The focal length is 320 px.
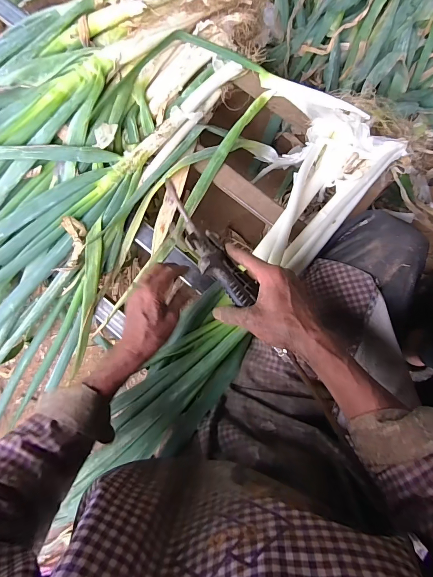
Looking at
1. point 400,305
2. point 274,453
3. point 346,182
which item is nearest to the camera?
point 274,453

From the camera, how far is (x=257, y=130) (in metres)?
0.867

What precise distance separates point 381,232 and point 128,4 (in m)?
0.582

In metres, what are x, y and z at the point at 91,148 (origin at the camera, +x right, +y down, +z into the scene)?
(-0.209, -0.239, 0.538)

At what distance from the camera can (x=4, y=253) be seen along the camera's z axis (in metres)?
0.579

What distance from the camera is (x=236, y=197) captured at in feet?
1.912

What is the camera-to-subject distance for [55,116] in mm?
532

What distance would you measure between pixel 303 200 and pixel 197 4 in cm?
38.3

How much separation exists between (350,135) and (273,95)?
6.54 inches

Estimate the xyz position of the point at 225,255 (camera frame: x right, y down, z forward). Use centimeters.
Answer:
(1.2, -4.4, 41.9)

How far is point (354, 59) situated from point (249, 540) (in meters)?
0.893

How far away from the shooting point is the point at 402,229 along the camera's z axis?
17.79 inches

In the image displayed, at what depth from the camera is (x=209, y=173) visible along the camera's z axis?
1.877 ft

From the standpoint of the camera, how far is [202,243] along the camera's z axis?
407 mm

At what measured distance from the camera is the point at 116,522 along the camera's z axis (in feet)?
0.867

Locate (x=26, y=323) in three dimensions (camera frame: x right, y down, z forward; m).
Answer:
(-0.337, 0.059, 0.602)

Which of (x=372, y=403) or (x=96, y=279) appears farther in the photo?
(x=96, y=279)

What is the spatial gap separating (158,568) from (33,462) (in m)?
0.176

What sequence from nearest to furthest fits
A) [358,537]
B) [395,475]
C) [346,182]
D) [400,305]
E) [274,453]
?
[358,537] → [395,475] → [274,453] → [400,305] → [346,182]

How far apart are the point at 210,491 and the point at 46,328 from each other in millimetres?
450

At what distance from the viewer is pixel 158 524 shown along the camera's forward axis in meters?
0.283

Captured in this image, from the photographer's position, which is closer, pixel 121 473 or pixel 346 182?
pixel 121 473
